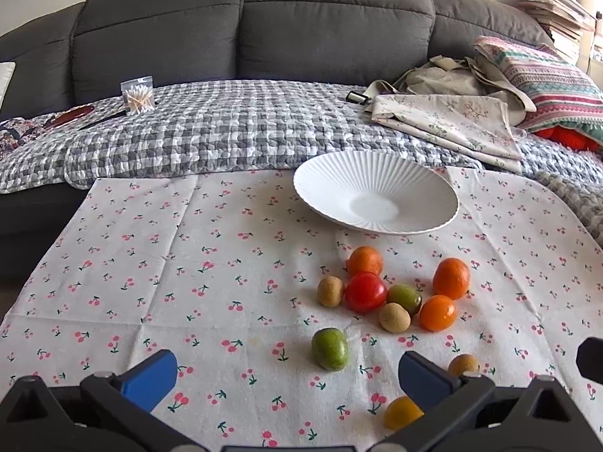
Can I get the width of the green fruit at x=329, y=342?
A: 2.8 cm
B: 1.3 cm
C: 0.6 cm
A
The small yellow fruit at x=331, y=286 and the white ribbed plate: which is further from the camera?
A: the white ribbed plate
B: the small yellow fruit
A
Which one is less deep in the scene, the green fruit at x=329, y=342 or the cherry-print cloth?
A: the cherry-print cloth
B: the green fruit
B
